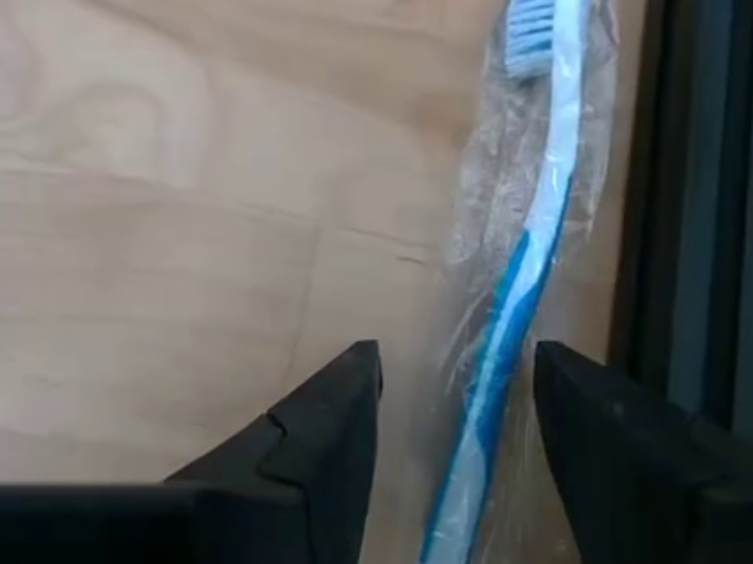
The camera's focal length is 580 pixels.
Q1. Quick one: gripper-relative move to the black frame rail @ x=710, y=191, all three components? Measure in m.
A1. 0.044m right; 0.032m up; 0.003m forward

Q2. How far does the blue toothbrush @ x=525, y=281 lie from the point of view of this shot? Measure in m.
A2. 0.096m

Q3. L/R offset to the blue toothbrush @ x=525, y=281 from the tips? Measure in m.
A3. 0.011m right

